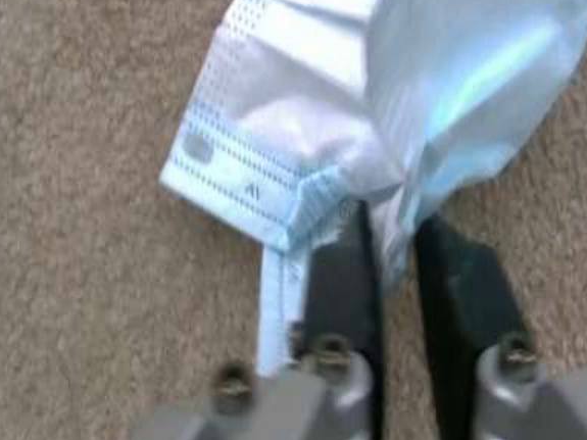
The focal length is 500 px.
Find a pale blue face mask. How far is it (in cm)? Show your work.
Position in the image: (328, 84)
Edges: (213, 39), (517, 151)
Apparent span = sqrt((517 - 213)**2 + (151 - 39)**2) = 324 px
Actual span ~ 7.9 cm
Depth = focal length * actual span / apparent span = 500 * 7.9 / 324 = 12.2 cm
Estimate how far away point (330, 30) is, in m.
0.118
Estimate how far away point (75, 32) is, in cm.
14.2
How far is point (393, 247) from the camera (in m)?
0.116
